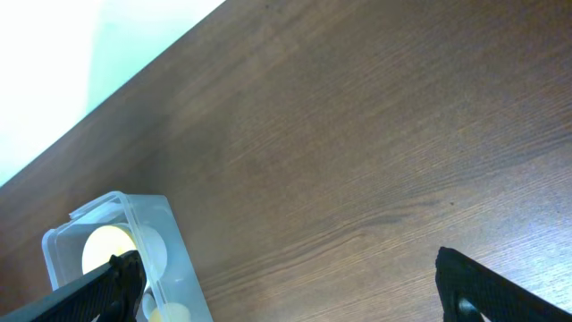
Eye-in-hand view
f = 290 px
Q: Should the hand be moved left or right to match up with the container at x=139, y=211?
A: Left.
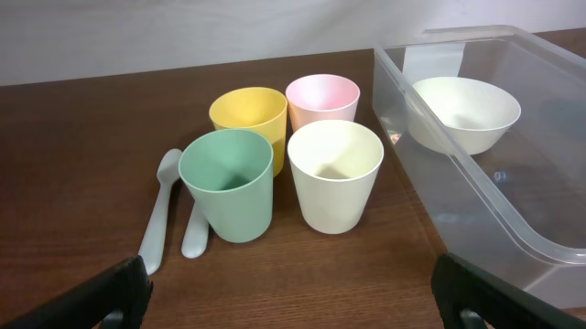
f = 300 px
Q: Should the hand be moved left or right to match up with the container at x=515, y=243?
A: Right.
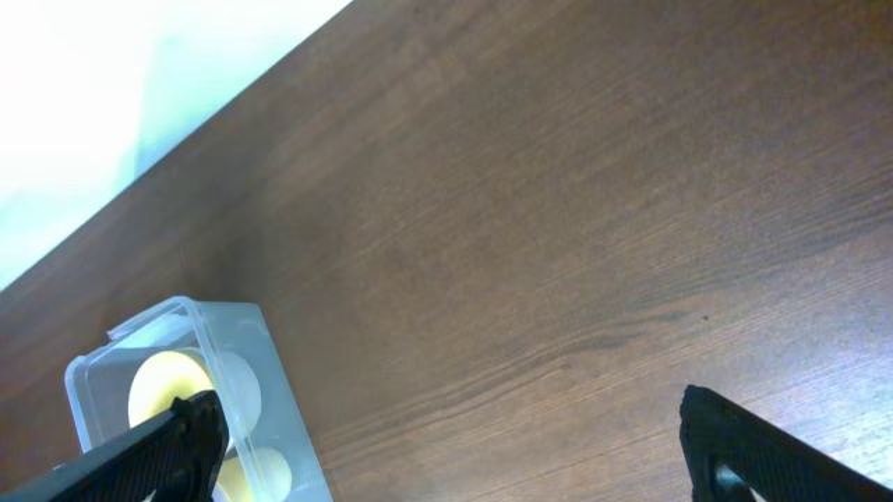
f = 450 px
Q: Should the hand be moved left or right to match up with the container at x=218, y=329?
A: Left.
